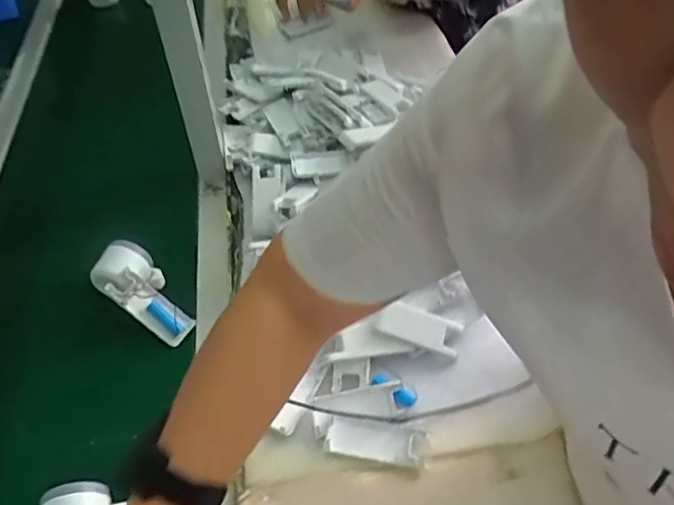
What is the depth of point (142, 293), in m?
0.691
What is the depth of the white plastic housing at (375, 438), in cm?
59.8
